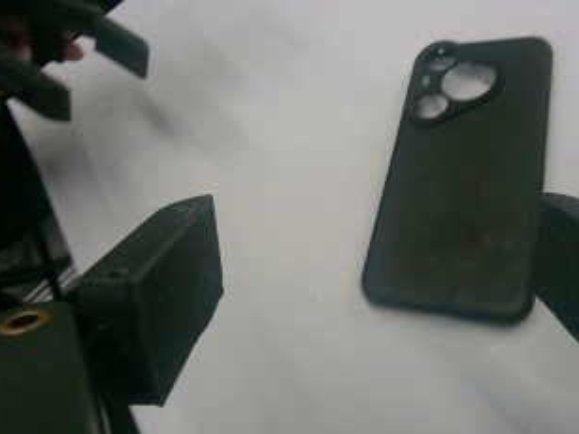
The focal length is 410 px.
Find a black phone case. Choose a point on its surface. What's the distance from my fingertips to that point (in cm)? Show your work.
Where the fingertips would meet: pixel (378, 250), depth ≈ 11.2 cm
Black phone case: pixel (457, 221), depth ≈ 19.5 cm
Forward = object depth − fingertip depth = 19.5 − 11.2 = 8.3 cm
Right of the fingertips ≈ 4.4 cm
Down from the fingertips ≈ -0.9 cm
Total distance = √(forward² + right² + down²) = √(8.3² + 4.4² + (-0.9)²) = 9.4 cm
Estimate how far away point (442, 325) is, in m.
0.18
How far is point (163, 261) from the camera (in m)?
0.07
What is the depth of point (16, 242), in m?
1.24
